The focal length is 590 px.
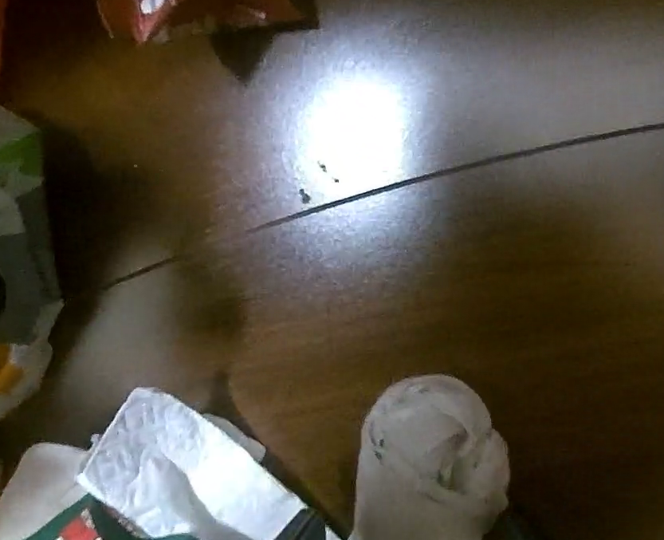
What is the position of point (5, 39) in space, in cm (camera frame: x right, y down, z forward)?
(-14.0, -10.4, 21.5)

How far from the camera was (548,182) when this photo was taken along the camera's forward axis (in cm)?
16.0

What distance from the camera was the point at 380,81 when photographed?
172 millimetres

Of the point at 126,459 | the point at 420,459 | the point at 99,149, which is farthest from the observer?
the point at 99,149

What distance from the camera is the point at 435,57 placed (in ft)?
0.547

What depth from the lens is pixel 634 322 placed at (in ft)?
0.507

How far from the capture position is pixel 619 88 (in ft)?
0.498

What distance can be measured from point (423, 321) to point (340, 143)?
0.059 m

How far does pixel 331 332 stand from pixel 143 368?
0.073 metres

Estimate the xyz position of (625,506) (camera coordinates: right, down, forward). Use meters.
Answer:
(0.090, 0.071, 0.158)

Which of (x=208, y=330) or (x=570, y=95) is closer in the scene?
(x=570, y=95)

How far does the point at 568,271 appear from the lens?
160mm

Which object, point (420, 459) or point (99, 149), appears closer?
point (420, 459)

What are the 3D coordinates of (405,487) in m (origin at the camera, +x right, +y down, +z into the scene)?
(0.018, 0.056, 0.146)

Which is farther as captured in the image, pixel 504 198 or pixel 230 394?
pixel 230 394

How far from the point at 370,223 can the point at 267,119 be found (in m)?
0.047

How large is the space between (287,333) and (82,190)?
0.317ft

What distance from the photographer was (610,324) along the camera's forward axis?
157 millimetres

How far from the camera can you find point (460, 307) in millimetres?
170

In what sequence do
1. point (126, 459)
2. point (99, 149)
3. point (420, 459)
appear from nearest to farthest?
point (420, 459) → point (126, 459) → point (99, 149)

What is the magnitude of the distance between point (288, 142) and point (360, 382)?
3.05 inches

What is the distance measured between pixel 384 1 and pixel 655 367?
0.136 meters

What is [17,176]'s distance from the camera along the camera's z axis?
7.22 inches
